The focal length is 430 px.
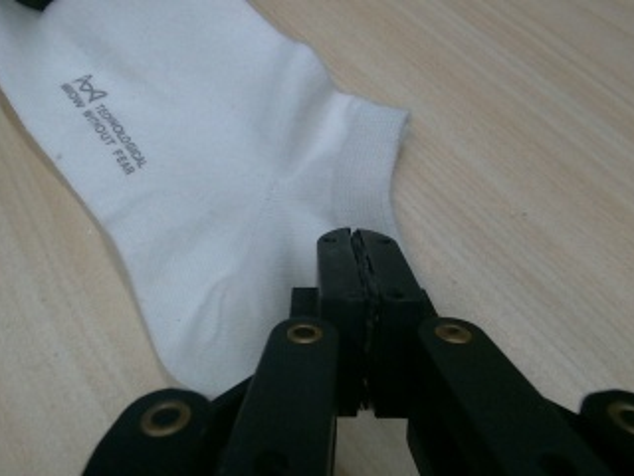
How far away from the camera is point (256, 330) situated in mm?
91

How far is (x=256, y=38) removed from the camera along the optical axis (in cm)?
13.5

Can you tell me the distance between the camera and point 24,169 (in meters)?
0.128

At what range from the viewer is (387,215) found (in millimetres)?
110

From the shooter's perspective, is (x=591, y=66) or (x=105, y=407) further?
(x=591, y=66)

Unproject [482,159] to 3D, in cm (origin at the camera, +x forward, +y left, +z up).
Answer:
(13.4, -5.2, 2.4)

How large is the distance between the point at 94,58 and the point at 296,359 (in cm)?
12.0

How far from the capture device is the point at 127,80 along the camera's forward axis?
0.422 ft

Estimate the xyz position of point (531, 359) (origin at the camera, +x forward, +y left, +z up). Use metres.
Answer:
(0.110, -0.055, -0.031)

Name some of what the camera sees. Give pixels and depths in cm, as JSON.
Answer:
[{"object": "sock", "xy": [195, 149], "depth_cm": 11.5}]

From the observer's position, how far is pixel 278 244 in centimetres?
9.9

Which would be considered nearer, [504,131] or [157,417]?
[157,417]

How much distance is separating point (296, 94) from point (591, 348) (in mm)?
104

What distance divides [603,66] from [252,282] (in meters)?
0.147

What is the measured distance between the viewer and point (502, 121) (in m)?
0.140

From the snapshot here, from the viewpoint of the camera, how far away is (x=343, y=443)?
0.332ft

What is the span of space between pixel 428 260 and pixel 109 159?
0.090 metres

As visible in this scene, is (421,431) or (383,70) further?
(383,70)
